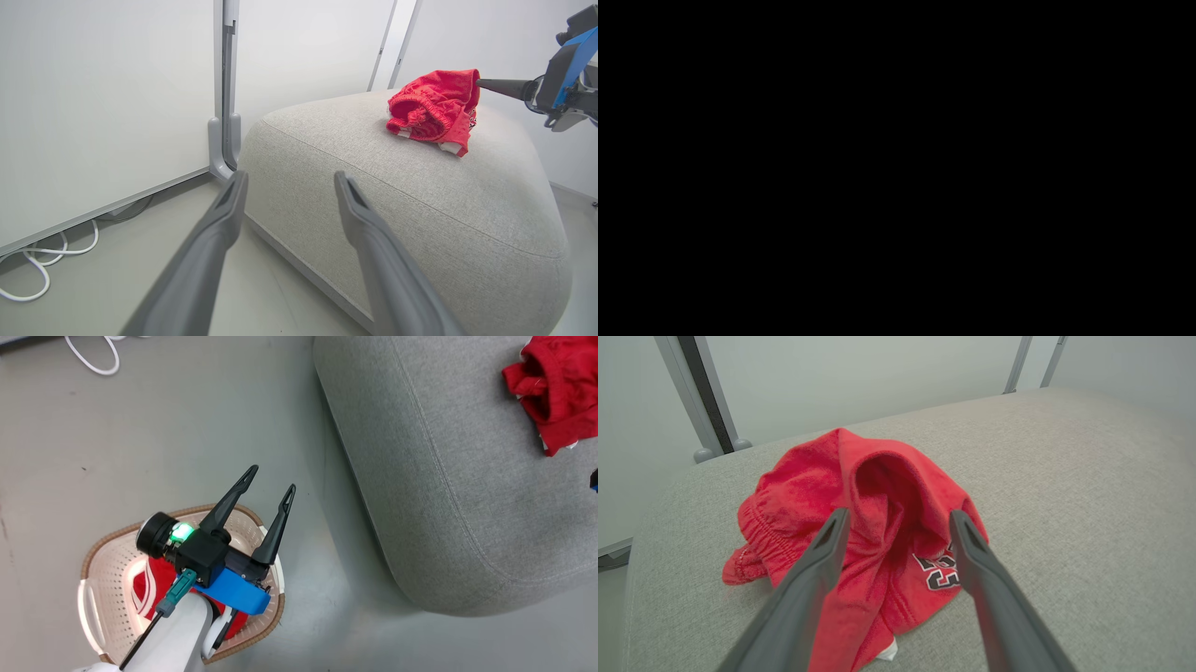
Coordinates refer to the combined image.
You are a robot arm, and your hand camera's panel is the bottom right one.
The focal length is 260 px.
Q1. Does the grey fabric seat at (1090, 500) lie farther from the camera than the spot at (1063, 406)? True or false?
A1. False

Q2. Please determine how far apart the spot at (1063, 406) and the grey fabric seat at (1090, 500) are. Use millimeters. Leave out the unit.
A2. 332

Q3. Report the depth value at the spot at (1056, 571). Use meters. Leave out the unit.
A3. 0.210

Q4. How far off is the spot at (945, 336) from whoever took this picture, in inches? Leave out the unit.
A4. 28.8

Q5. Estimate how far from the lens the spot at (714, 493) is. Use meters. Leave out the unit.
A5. 0.271

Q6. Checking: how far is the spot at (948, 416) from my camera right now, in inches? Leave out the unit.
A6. 17.4

